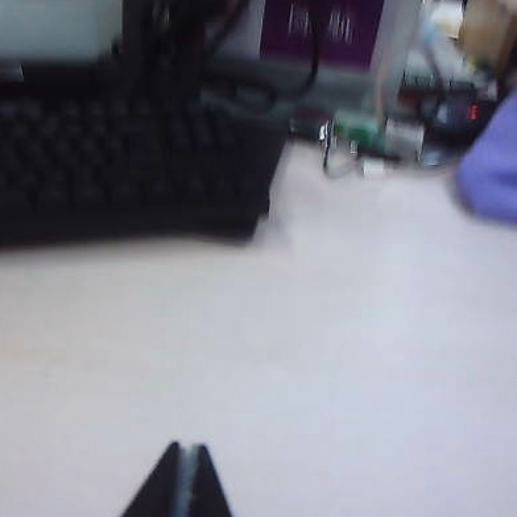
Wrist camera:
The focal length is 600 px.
Find the depth of the black keyboard @ 38,180.
41.4 cm.

What left-right shift would put the TCP in line with the black keyboard @ 38,180?
Left: 13.7 cm.

